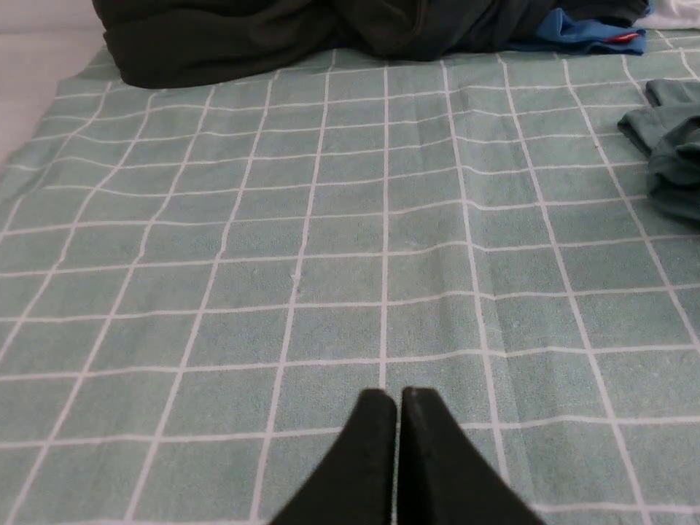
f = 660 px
**Question:** From where this photo was taken, how far away is point [47, 300]?
[A] 37 cm
[B] 351 cm
[C] 78 cm
[D] 165 cm
**Answer:** [A]

**Question:** In terms of distance from the camera, does point [688, 332] exceed point [56, 192]?
[A] Yes
[B] No
**Answer:** [B]

**Question:** Depth of point [117, 216] from the viewer?
[A] 42 cm
[B] 22 cm
[C] 12 cm
**Answer:** [A]

**Question:** How far away from the viewer does point [65, 347] sit?
[A] 33 cm
[B] 65 cm
**Answer:** [A]

